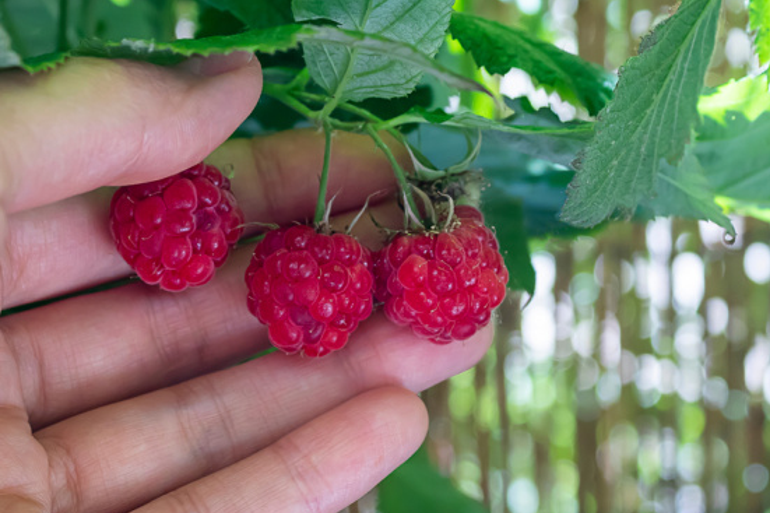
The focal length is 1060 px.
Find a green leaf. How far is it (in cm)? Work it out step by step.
Position in the image: (257, 45)
Endpoints: (23, 62), (484, 91)
Size in pixels = sqrt((484 - 23)**2 + (91 - 62)**2) = 462 px
Physical size ~ 6.0 cm
Distance = focal length * physical size / size in pixels = 1060 * 6.0 / 462 = 13.8 cm
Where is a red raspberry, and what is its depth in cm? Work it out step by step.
Position in the image: (442, 278)
Endpoints: (385, 306), (499, 253)
Size in pixels = sqrt((499 - 385)**2 + (306 - 253)**2) = 126 px
Physical size ~ 2.2 cm
Distance = focal length * physical size / size in pixels = 1060 * 2.2 / 126 = 18.5 cm
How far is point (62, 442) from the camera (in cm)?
20.6
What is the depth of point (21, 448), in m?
0.19
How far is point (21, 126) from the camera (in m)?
0.16
